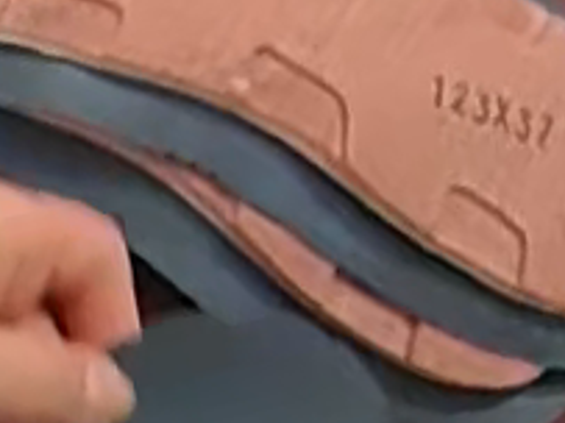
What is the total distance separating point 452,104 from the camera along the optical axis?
1.339 ft

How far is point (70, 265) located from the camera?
1.189 ft

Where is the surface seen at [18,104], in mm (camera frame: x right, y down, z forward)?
(-69, -28, 399)

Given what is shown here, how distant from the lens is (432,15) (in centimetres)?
41.7

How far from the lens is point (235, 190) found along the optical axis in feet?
1.30

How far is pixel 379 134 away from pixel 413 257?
0.106 ft

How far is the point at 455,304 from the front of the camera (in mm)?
401

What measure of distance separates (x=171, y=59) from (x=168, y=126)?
1.7 centimetres

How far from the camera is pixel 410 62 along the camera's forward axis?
40.7 centimetres

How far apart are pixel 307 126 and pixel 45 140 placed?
0.07 m

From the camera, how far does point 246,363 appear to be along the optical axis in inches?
14.84

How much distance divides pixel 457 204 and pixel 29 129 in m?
0.11

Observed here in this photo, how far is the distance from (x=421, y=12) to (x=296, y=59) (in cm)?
3.9

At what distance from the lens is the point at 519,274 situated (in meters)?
0.40

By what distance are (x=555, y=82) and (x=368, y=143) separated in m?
0.06

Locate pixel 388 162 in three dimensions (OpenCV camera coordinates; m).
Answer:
(0.027, -0.012, 0.397)

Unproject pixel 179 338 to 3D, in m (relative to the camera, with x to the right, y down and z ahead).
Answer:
(-0.025, 0.031, 0.376)

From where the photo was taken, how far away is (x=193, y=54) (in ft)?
1.30
